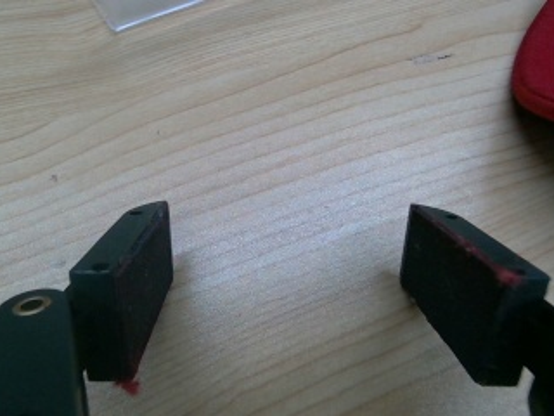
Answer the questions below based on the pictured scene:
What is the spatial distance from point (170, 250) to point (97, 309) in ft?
0.10

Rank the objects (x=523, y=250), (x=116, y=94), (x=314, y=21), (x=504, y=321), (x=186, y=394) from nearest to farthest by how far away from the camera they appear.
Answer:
(x=504, y=321) < (x=186, y=394) < (x=523, y=250) < (x=116, y=94) < (x=314, y=21)

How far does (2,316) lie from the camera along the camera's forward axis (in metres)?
0.06

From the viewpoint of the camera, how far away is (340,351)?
9.8 centimetres

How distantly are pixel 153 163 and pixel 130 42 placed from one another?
0.07 meters

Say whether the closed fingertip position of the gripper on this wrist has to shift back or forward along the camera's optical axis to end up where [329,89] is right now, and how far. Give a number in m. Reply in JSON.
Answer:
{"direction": "forward", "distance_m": 0.032}

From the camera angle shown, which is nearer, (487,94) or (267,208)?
(267,208)

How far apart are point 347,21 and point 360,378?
0.14 m

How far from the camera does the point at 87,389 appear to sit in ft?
0.28

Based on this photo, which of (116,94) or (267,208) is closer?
(267,208)

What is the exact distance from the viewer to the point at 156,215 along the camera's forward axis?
0.08m

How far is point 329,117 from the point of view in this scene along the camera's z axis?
137mm

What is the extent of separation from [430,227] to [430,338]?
1.44 inches

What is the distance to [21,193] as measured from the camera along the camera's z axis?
11.4cm

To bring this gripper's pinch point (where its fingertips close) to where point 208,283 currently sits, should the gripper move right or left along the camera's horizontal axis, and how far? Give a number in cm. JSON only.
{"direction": "left", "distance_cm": 2.1}

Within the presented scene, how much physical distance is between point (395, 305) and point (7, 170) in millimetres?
129

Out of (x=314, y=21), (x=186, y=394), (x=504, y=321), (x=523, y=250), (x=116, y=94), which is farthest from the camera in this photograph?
(x=314, y=21)

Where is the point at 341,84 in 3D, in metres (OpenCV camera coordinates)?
(0.025, -0.048, 0.146)

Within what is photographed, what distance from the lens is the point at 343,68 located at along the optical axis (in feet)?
0.49

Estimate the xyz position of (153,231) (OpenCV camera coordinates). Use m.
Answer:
(-0.026, 0.005, 0.076)

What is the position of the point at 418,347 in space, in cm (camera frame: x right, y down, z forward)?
(3.7, 3.6, 10.0)

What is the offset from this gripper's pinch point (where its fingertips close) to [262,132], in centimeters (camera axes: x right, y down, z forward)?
(-0.7, -3.3, 1.9)

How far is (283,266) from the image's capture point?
108mm

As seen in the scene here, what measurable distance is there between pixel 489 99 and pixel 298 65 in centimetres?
7.4

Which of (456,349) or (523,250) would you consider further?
(523,250)

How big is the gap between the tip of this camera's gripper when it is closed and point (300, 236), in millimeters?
6

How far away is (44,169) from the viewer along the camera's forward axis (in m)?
0.12
